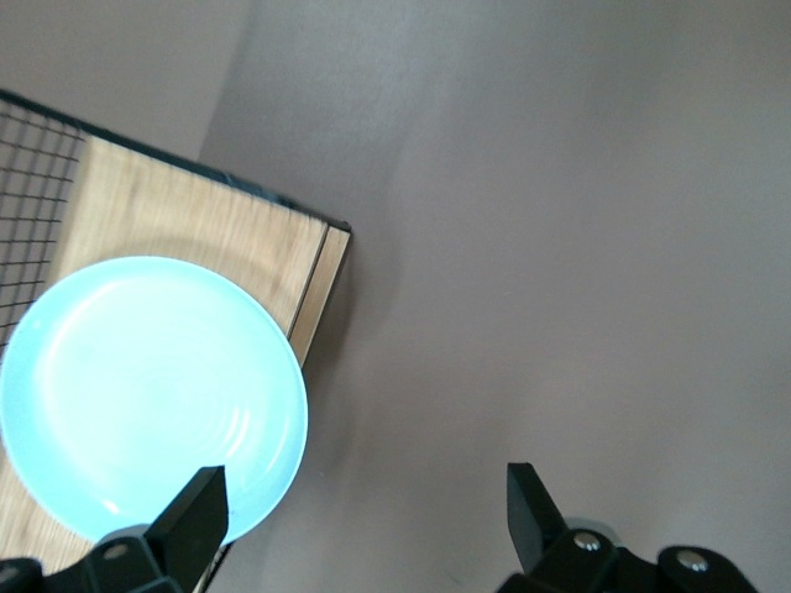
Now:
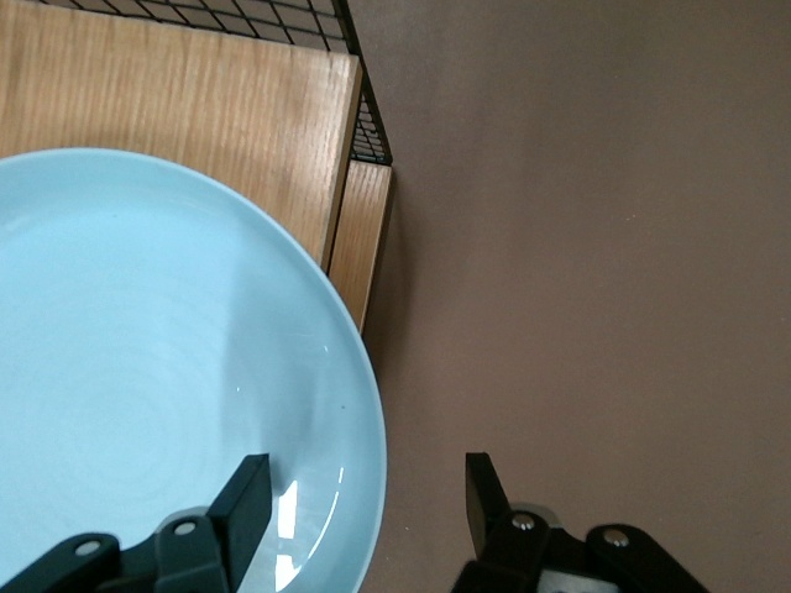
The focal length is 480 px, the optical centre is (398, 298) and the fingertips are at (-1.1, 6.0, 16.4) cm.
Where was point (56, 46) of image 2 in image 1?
[158, 184]
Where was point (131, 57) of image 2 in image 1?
[200, 199]
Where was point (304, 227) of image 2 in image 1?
[282, 310]
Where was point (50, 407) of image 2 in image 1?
[130, 383]
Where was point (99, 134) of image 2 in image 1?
[176, 238]
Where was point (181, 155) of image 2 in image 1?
[220, 258]
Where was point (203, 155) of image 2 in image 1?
[233, 260]
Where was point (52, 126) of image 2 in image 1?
[150, 228]
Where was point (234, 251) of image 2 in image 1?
[243, 319]
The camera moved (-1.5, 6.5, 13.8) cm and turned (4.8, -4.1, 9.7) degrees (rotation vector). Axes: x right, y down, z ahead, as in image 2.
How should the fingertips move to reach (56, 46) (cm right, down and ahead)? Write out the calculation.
Same point in image 1: (158, 184)
Lens distortion: small
With the camera's turn undone = (158, 184) rotated by (-4.8, 4.1, -9.7) degrees = (191, 266)
Disparity in y = 266 - 46 = 220 px
Pixels from centre = 266 - 298 = -32 px
Depth = (focal length * move down - pixels from centre * move ahead) / disparity = (480 * 6.5 - (-32) * 13.8) / 220 = (3120 - (-441.6)) / 220 = 3561.6 / 220 = 16.2 cm
Right of the camera: about -11.7 cm
Down from the camera: about -8.6 cm
From the fingertips = (right, down, depth) - fingertips = (-11.7, -8.6, 16.2) - (-1.1, 6.0, 16.4) = (-10.6, -14.6, -0.2) cm
If I closed now, would that point be between the fingertips? no
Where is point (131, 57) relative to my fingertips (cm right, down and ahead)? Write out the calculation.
Same point in image 1: (200, 199)
Lens distortion: small
With the camera's turn undone = (200, 199) rotated by (-4.8, 4.1, -9.7) degrees = (231, 273)
Disparity in y = 273 - 57 = 216 px
Pixels from centre = 273 - 298 = -25 px
Depth = (focal length * move down - pixels from centre * move ahead) / disparity = (480 * 6.5 - (-25) * 13.8) / 216 = (3120 - (-345)) / 216 = 3465 / 216 = 16.0 cm
Right of the camera: about -9.0 cm
Down from the camera: about -8.2 cm
From the fingertips = (right, down, depth) - fingertips = (-9.0, -8.2, 16.0) - (-1.1, 6.0, 16.4) = (-7.9, -14.2, -0.4) cm
If I closed now, would that point be between the fingertips? no
